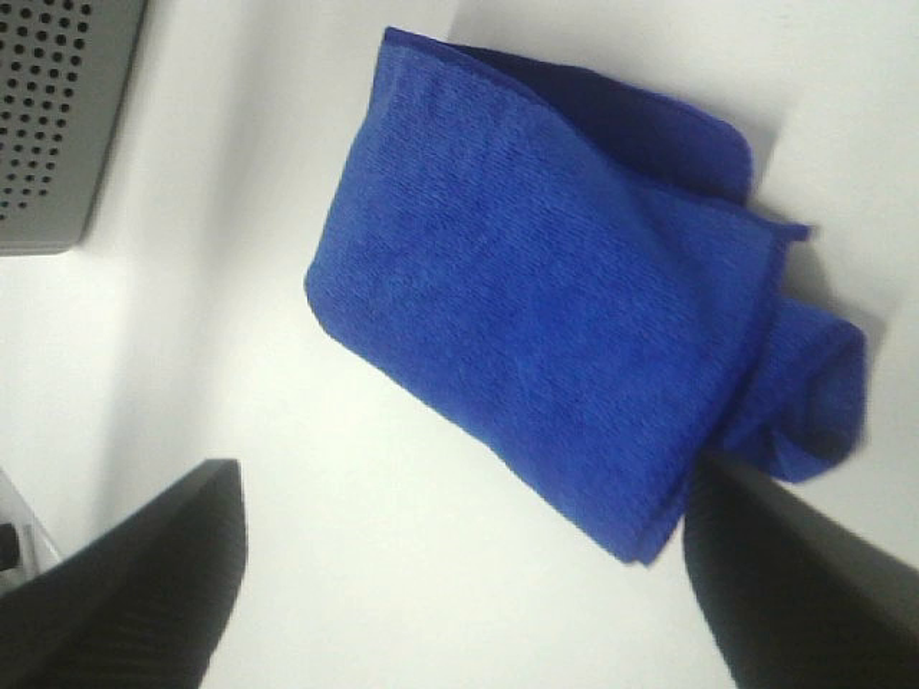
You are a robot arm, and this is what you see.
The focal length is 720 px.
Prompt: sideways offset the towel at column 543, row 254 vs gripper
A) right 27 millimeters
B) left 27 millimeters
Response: A

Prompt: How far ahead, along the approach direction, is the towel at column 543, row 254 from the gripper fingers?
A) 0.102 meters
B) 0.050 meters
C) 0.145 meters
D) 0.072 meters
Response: A

